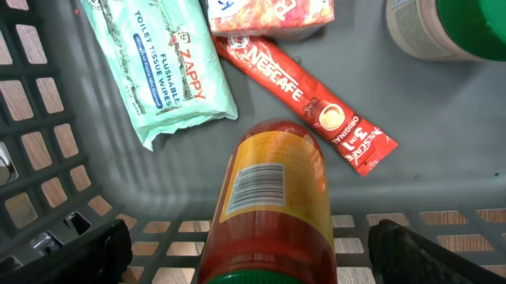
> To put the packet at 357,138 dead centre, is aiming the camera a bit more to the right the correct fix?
yes
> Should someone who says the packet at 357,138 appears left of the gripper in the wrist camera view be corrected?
yes
